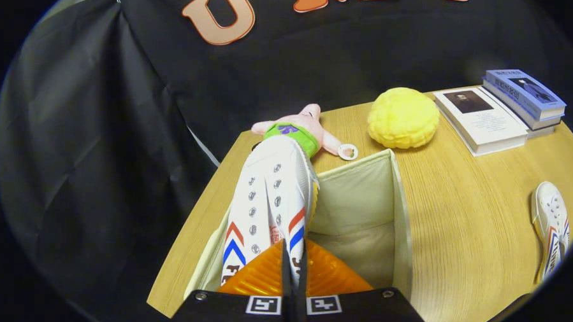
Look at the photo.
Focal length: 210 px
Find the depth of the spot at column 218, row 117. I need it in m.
Approximately 0.901 m.
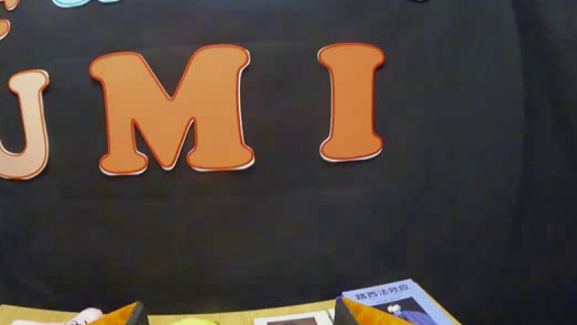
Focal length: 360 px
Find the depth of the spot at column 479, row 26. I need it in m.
Approximately 0.838 m.
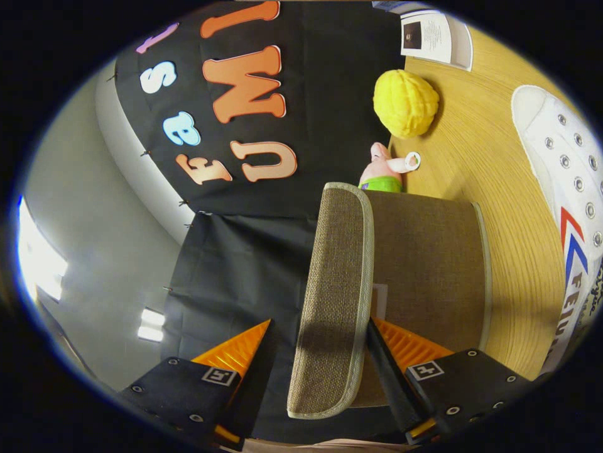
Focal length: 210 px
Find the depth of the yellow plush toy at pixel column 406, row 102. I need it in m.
Approximately 0.248 m.
